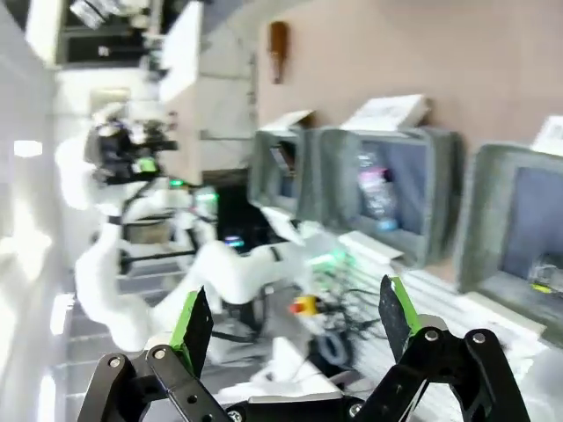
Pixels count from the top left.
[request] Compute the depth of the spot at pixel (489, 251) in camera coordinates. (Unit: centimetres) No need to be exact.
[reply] Roughly 41 centimetres
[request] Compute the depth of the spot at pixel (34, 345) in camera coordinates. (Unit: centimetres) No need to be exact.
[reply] Roughly 226 centimetres
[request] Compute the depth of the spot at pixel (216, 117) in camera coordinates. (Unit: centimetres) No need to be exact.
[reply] Roughly 273 centimetres
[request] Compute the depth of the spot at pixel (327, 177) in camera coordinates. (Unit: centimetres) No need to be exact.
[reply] Roughly 68 centimetres
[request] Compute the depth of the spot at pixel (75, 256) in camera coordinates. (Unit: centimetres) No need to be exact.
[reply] Roughly 472 centimetres
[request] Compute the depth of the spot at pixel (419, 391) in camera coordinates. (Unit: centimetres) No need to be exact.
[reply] Roughly 8 centimetres
